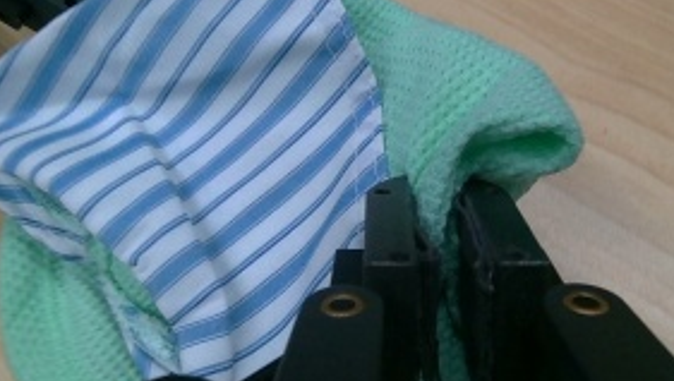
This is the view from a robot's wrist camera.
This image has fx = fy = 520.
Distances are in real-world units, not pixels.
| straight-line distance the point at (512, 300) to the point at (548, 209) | 7.7 cm. |
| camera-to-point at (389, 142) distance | 11.1 cm. |
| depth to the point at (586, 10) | 16.5 cm. |
